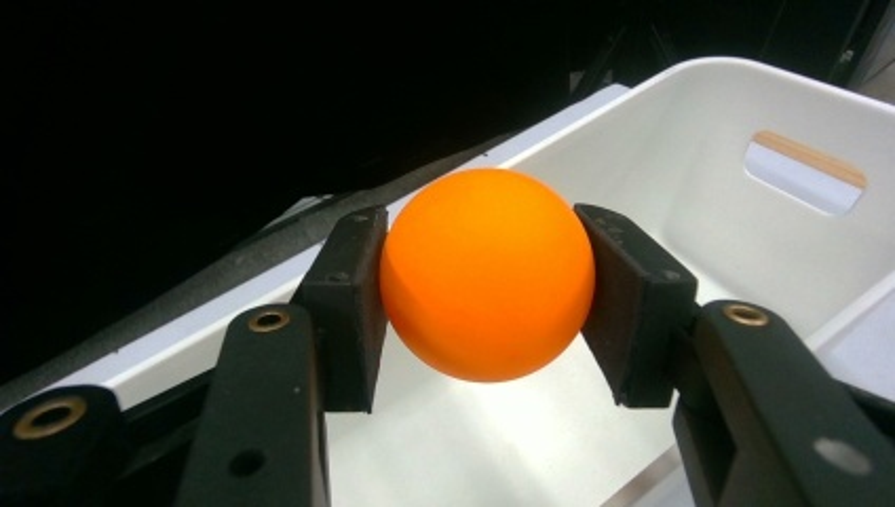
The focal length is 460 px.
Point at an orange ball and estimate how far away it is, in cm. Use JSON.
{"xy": [486, 273], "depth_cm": 8.0}
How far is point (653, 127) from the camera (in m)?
0.185
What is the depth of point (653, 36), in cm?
120.2
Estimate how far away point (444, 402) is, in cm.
20.5
